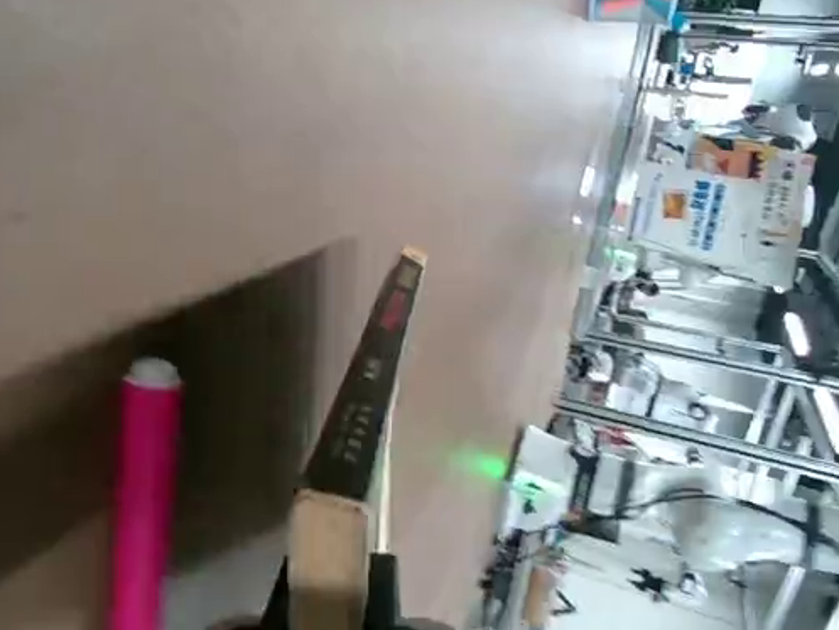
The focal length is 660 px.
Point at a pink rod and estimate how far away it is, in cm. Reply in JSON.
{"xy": [147, 504], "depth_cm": 20.2}
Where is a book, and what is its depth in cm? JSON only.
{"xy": [350, 450], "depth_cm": 12.2}
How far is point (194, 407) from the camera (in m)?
0.231
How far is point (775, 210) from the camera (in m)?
1.239
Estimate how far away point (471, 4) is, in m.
0.403
